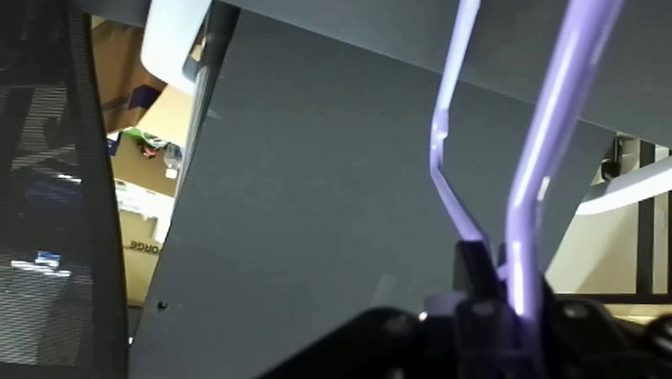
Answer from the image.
How far back from the lens is the point at x=50, y=161?

0.622 m

At what distance from the camera does the point at x=619, y=313 appear?

1.453 m

So is the point at x=163, y=277 further from the camera than 1 m, would you say?

nope

Which is closer: the point at x=494, y=347, the point at x=34, y=301?

the point at x=494, y=347

